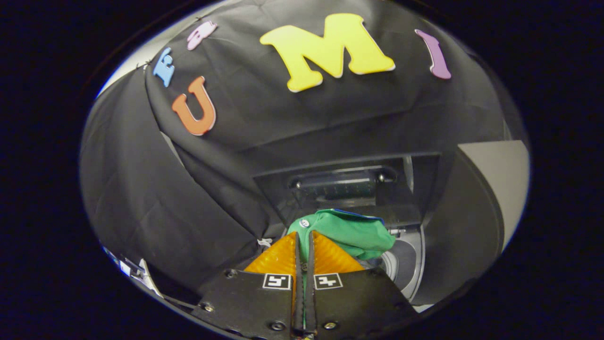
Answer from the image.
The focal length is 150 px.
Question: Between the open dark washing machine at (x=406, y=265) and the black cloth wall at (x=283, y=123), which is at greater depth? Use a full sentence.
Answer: Of the open dark washing machine at (x=406, y=265) and the black cloth wall at (x=283, y=123), the one with the larger depth is the black cloth wall.

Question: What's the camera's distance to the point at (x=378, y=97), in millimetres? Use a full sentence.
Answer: The range from the camera to the point at (x=378, y=97) is 412 mm.

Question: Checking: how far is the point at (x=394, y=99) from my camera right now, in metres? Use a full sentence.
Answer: The distance between the lens and the point at (x=394, y=99) is 0.400 m.

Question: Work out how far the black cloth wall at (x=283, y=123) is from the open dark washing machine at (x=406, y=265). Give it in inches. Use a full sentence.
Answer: Taking depth into account, the black cloth wall at (x=283, y=123) and the open dark washing machine at (x=406, y=265) are 24.7 in apart.

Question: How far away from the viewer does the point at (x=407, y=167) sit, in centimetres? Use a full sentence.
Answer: The camera is separated from the point at (x=407, y=167) by 21.3 cm.

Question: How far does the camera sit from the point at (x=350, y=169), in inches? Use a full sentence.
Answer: Measured from the camera, the point at (x=350, y=169) is 9.8 in away.

